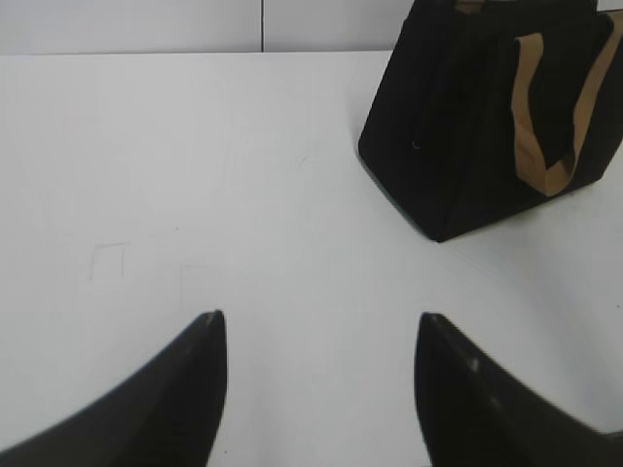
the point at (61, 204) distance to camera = 0.484 m
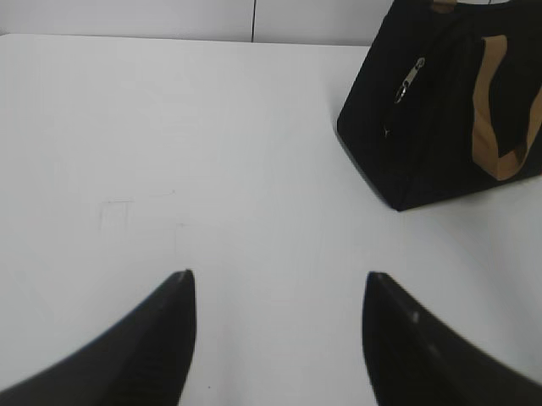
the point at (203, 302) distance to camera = 0.385 m
